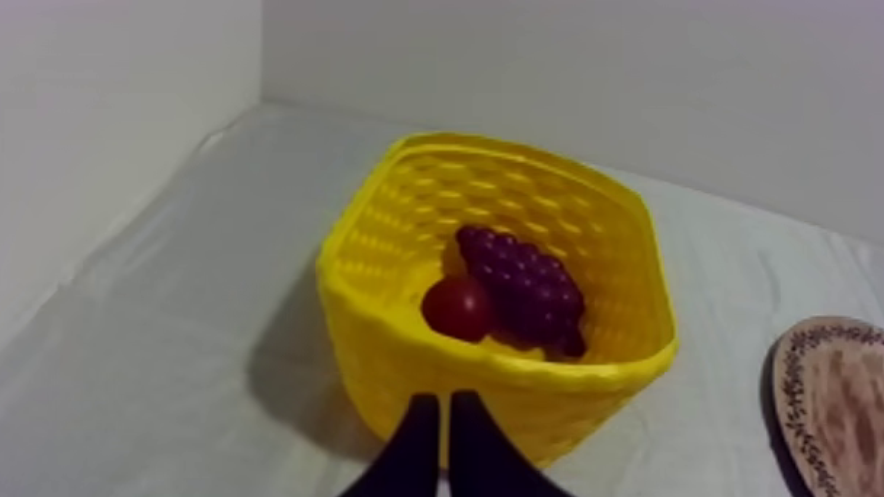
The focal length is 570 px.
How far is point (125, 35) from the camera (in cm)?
41.7
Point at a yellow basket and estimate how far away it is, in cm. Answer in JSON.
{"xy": [381, 334], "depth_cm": 25.9}
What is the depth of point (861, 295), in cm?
49.7
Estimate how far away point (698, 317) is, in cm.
45.3
